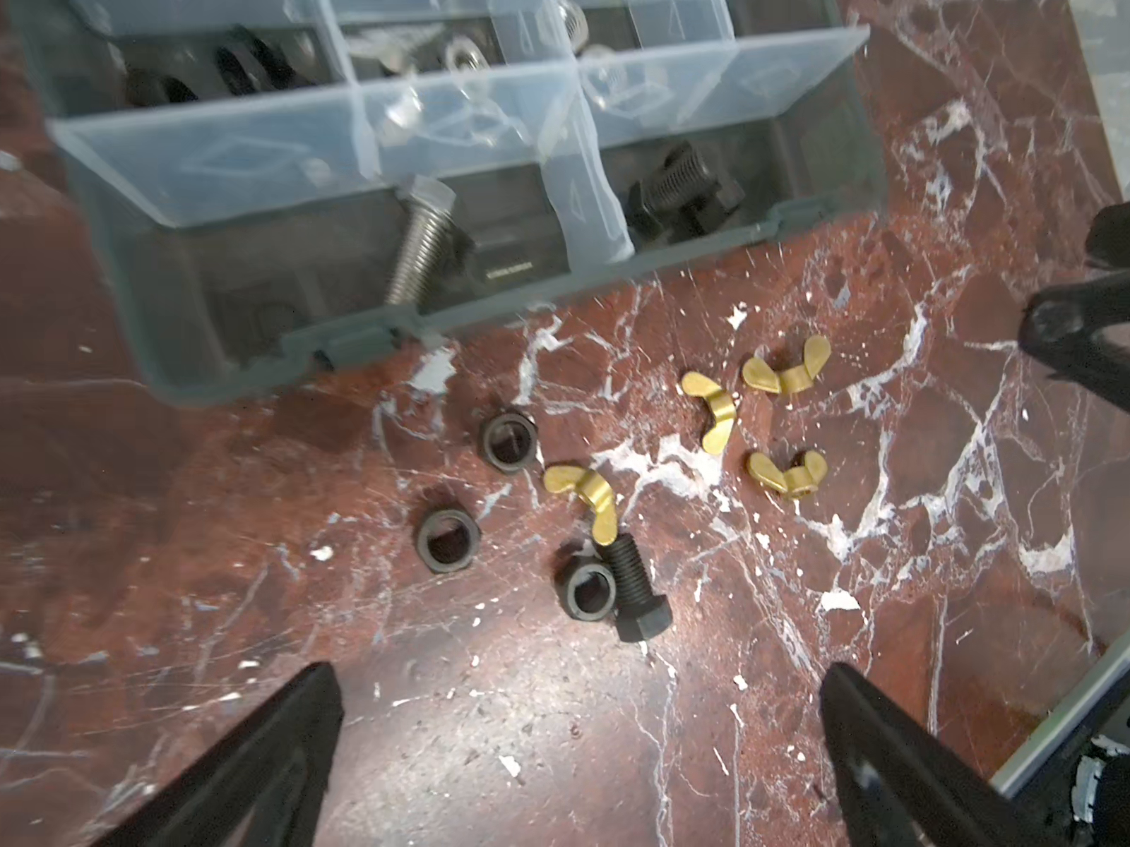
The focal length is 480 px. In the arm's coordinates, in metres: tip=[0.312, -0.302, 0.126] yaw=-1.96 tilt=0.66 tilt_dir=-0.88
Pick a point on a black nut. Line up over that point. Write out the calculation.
Black nut: at (448, 531)
Spot straight below the gripper: (486, 578)
Error right in the image ≈ -0.017 m
Error up in the image ≈ 0.019 m
Image right, in the arm's axes = (cos(yaw), sin(yaw)) = (cos(-1.96), sin(-1.96)) = (-0.379, -0.925)
Image up, in the arm's axes = (-sin(yaw), cos(yaw)) = (0.925, -0.379)
Move = error right × image right + error up × image up = -0.017 × (-0.379, -0.925) + 0.019 × (0.925, -0.379) = (0.024, 0.009) m
Goal = tip + move = (0.312, -0.302) + (0.024, 0.009) = (0.336, -0.293) m
Distance to move = √(0.024² + 0.009²) = 0.026 m
Lined up before the move (within 0.02 m)? 0.026 ≥ 0.02, so no
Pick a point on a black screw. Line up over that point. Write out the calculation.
Black screw: at (641, 607)
Spot straight below the gripper: (486, 578)
Error right in the image ≈ 0.064 m
Error up in the image ≈ -0.013 m
Image right, in the arm's axes = (cos(yaw), sin(yaw)) = (cos(-1.96), sin(-1.96)) = (-0.379, -0.925)
Image up, in the arm's axes = (-sin(yaw), cos(yaw)) = (0.925, -0.379)
Move = error right × image right + error up × image up = 0.064 × (-0.379, -0.925) + (-0.013) × (0.925, -0.379) = (-0.036, -0.054) m
Goal = tip + move = (0.312, -0.302) + (-0.036, -0.054) = (0.276, -0.356) m
Distance to move = √((-0.036)² + (-0.054)²) = 0.065 m
Lined up before the move (within 0.02 m)? 0.065 ≥ 0.02, so no
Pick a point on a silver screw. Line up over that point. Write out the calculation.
Silver screw: at (429, 198)
Spot straight below the gripper: (486, 578)
Error right in the image ≈ -0.029 m
Error up in the image ≈ 0.136 m
Image right, in the arm's axes = (cos(yaw), sin(yaw)) = (cos(-1.96), sin(-1.96)) = (-0.379, -0.925)
Image up, in the arm's axes = (-sin(yaw), cos(yaw)) = (0.925, -0.379)
Move = error right × image right + error up × image up = -0.029 × (-0.379, -0.925) + 0.136 × (0.925, -0.379) = (0.137, -0.025) m
Goal = tip + move = (0.312, -0.302) + (0.137, -0.025) = (0.449, -0.327) m
Distance to move = √(0.137² + (-0.025)²) = 0.139 m
Lined up before the move (within 0.02 m)? 0.139 ≥ 0.02, so no
